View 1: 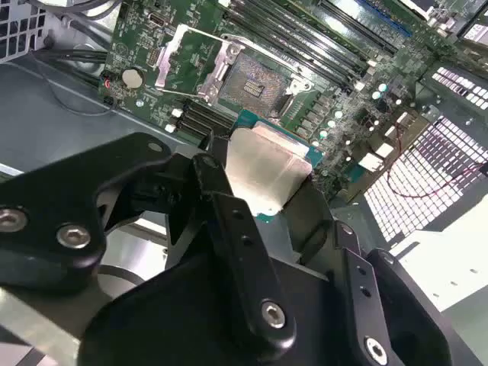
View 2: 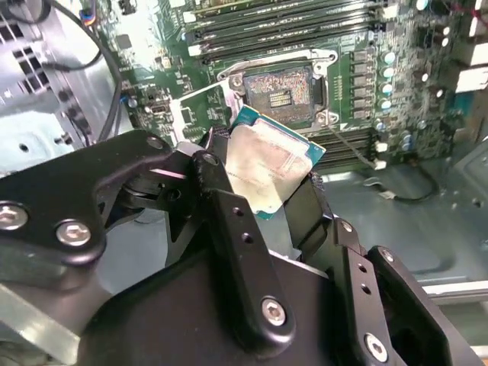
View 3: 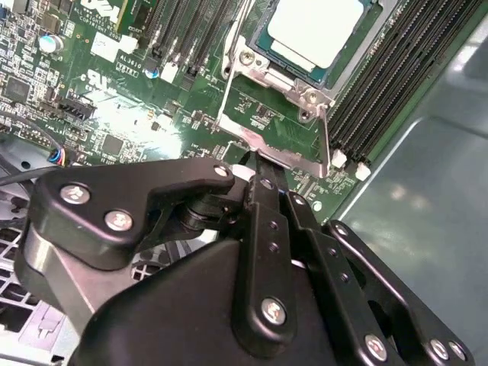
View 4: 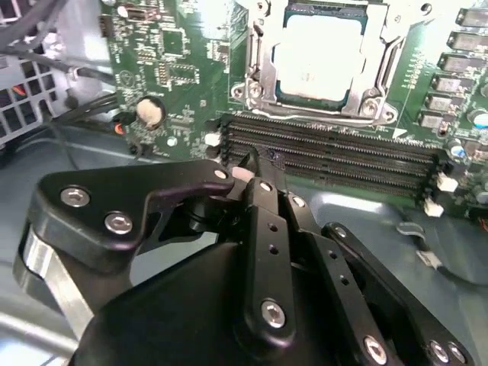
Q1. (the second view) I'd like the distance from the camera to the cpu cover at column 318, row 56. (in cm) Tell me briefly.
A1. About 25.0 cm.

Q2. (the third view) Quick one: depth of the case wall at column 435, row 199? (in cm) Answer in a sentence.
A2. It's 16.1 cm away.

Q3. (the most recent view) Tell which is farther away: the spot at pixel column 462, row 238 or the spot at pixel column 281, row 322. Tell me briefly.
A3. The spot at pixel column 462, row 238.

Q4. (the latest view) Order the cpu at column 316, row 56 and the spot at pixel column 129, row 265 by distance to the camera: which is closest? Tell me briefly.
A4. Going with the spot at pixel column 129, row 265.

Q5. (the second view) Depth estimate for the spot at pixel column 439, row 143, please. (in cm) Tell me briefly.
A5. Approximately 29.6 cm.

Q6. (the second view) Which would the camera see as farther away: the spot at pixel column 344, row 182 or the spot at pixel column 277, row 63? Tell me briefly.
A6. Probably the spot at pixel column 344, row 182.

